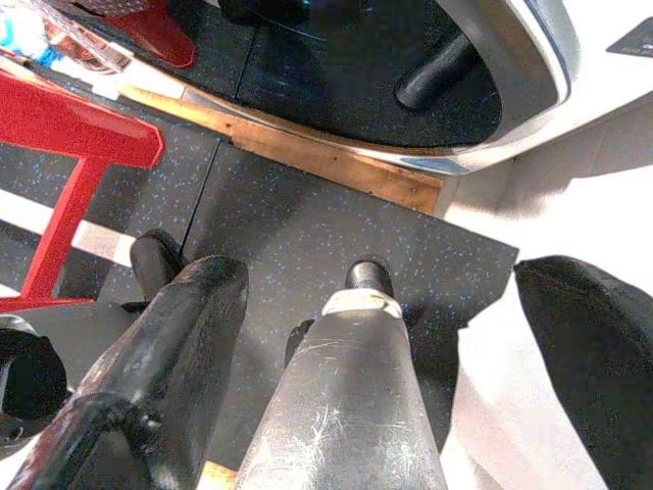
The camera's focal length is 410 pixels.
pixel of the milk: not in the image
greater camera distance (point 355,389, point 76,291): point 76,291
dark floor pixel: 305,205
